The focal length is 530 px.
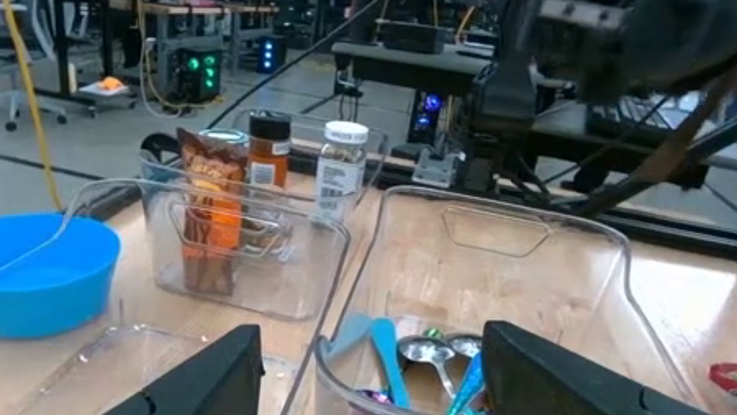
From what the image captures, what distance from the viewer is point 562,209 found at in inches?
27.60

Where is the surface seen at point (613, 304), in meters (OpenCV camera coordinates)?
(0.225, 0.091, 0.507)

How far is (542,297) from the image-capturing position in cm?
49.8

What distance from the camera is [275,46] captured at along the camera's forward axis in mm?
4990

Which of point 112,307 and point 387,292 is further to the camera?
point 387,292

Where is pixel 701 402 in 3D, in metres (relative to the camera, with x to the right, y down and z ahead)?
(0.231, 0.136, 0.380)

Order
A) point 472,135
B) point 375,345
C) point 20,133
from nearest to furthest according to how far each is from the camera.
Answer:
point 375,345
point 472,135
point 20,133

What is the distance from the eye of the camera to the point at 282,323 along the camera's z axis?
38.8 centimetres

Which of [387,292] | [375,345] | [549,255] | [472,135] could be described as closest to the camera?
[375,345]

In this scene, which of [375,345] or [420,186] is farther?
[420,186]

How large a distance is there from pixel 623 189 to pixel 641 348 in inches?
11.02

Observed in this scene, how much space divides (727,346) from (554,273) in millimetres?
153

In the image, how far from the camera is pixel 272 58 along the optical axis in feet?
16.48

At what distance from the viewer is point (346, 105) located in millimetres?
1304

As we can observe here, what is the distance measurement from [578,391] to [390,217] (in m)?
0.56

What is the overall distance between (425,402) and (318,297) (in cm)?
12.5

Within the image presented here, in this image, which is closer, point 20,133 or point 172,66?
point 20,133

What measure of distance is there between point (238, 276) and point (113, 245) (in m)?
0.09

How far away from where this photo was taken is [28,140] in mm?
3097

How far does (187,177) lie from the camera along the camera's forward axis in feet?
1.29

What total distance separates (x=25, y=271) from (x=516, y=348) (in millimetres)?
398

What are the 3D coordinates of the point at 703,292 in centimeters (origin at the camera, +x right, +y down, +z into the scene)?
(33.8, 8.8, 56.3)

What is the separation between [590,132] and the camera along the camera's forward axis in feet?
3.13
